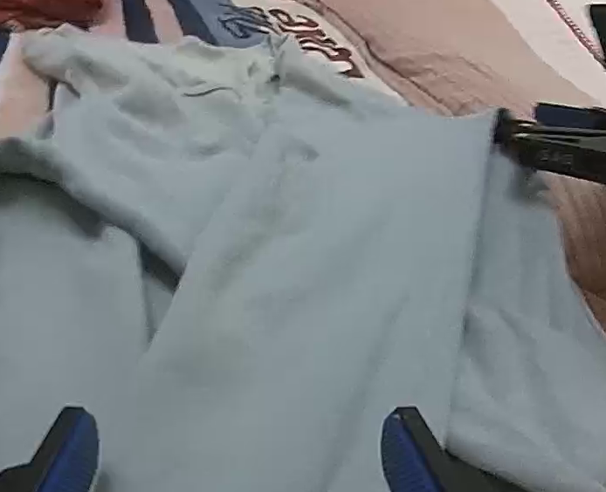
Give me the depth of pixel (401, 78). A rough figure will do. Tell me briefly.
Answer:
58 centimeters.
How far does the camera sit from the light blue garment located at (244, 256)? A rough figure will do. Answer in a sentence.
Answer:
I'd say 22 centimeters.
